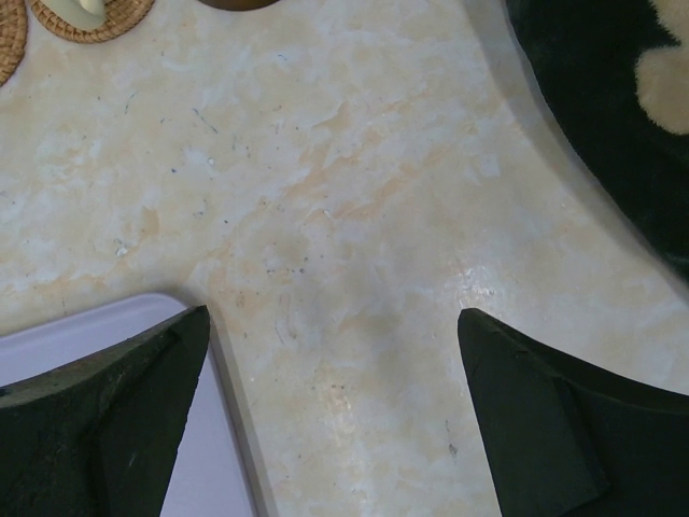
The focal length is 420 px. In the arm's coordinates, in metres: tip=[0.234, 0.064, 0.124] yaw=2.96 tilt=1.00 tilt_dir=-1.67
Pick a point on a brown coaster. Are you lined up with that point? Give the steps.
Brown coaster: pixel (115, 26)
Spot straight below the gripper: (358, 316)
Gap right in the picture ~ -0.162 m
Gap up in the picture ~ 0.193 m
Picture right, in the arm's axes = (cos(yaw), sin(yaw)) = (cos(2.96), sin(2.96)) = (-0.984, 0.181)
Picture up, in the arm's axes = (-sin(yaw), cos(yaw)) = (-0.181, -0.984)
Move = gap right * picture right + gap up * picture up = -0.162 * (-0.984, 0.181) + 0.193 * (-0.181, -0.984) = (0.124, -0.219) m
Goal = tip + move = (0.234, 0.064) + (0.124, -0.219) = (0.358, -0.155) m
Distance to move = sqrt(0.124**2 + (-0.219)**2) = 0.252 m
Lined up (within 0.02 m)? 0.252 >= 0.02, so no
